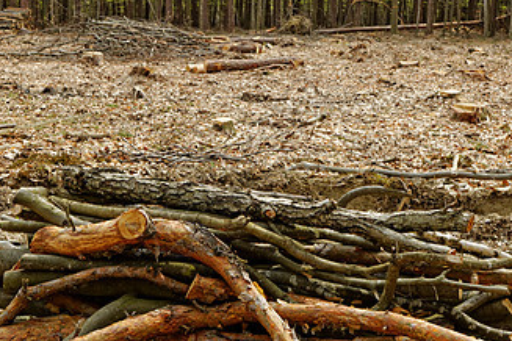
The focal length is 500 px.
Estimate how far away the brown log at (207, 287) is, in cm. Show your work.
Endpoints: (188, 286), (235, 296)
Physical size: about 26.7 cm
Apparent size = sqrt((235 - 188)^2 + (296 - 286)^2) = 48 px
Distance from the camera = focal length * physical size / apparent size = 500 * 26.7 / 48 = 278.1 cm
